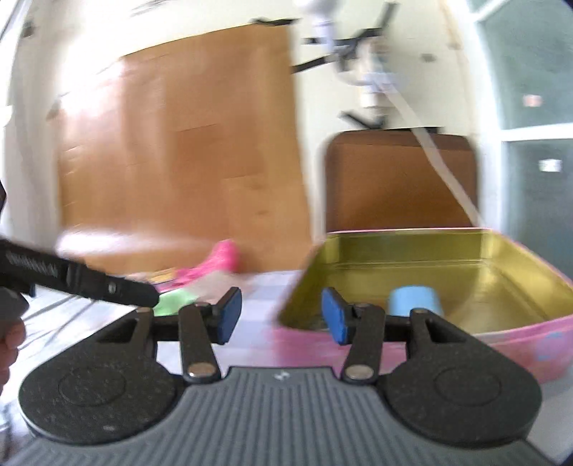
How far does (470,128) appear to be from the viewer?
47.1cm

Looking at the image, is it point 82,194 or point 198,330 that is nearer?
point 198,330

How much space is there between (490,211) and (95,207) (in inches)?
40.08

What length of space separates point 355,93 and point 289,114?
0.152m

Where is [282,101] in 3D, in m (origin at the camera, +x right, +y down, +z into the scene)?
(0.008, -0.274, 0.520)

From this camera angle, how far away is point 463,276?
0.355 metres

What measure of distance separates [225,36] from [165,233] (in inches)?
19.56

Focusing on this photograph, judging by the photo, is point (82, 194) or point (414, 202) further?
point (82, 194)

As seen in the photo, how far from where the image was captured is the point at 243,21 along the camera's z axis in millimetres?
490

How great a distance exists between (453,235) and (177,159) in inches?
23.44

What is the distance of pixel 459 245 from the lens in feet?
1.305

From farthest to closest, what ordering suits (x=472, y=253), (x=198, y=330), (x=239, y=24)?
(x=239, y=24) > (x=472, y=253) > (x=198, y=330)

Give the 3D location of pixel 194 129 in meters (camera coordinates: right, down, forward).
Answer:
(-0.190, -0.229, 0.552)

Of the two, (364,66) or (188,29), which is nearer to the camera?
(364,66)

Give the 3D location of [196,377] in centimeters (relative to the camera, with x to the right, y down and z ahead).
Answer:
(-2.0, 3.4, 5.4)

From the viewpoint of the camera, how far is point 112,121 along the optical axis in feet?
1.872

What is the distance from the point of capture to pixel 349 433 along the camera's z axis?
0.038m

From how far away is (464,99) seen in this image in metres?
0.458

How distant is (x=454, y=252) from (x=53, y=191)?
1115mm

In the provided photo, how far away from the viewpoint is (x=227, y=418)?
42mm

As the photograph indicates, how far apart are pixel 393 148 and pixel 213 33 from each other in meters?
0.488

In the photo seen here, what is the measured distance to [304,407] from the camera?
0.045 metres

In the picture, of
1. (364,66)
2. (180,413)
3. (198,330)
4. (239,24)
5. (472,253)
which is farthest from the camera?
(239,24)
